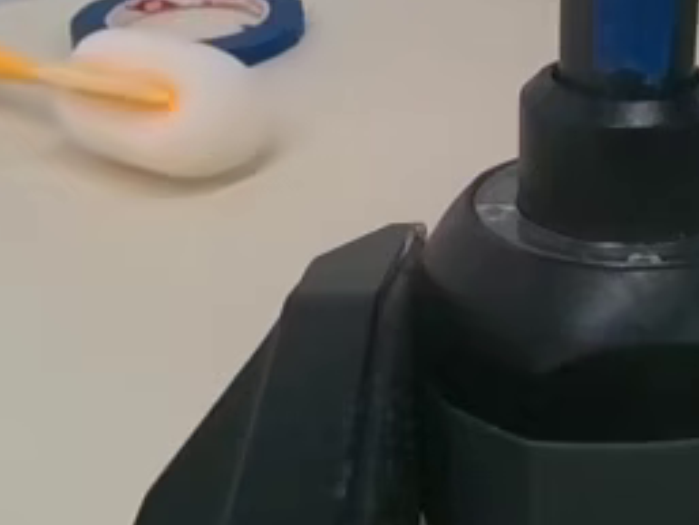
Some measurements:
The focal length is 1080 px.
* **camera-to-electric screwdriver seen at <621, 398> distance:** 73 millimeters
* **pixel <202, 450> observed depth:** 72 millimeters
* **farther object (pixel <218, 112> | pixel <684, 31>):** Pixel <218, 112>
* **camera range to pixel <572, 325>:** 74 millimeters
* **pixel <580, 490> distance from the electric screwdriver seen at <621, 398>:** 8 millimeters
